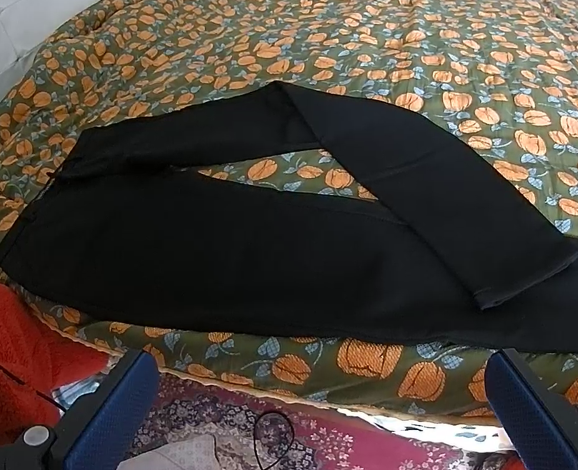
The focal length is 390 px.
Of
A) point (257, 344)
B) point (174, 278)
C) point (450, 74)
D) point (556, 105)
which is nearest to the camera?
point (257, 344)

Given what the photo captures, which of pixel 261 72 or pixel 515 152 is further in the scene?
pixel 261 72

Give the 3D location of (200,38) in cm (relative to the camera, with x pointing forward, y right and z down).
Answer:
(98.4, -26.1, -56.0)

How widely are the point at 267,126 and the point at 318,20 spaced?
550 millimetres

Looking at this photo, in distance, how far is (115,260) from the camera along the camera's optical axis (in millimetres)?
445

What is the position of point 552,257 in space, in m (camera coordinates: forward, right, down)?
(0.297, 0.243, 0.020)

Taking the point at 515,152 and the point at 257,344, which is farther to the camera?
the point at 515,152

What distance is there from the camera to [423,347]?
27.1 centimetres

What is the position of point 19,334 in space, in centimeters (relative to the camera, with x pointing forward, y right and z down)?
(41.6, -36.9, 13.0)

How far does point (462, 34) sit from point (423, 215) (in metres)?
0.576

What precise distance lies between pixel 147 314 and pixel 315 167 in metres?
0.266

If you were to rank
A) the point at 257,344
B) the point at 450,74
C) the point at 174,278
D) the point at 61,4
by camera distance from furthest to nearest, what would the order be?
1. the point at 61,4
2. the point at 450,74
3. the point at 174,278
4. the point at 257,344

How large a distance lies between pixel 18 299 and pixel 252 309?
0.397 m

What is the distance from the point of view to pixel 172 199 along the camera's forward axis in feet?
1.616

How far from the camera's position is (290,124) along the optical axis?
552mm

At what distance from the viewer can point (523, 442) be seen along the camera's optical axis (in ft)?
0.246

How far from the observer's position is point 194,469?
0.685 metres

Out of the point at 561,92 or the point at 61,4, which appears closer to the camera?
the point at 561,92

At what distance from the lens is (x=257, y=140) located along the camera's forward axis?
0.542 metres

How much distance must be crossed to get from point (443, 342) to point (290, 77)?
23.15 inches

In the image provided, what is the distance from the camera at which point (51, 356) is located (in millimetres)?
483

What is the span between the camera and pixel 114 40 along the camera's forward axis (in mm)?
992

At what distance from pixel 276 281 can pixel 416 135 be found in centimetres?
27.3
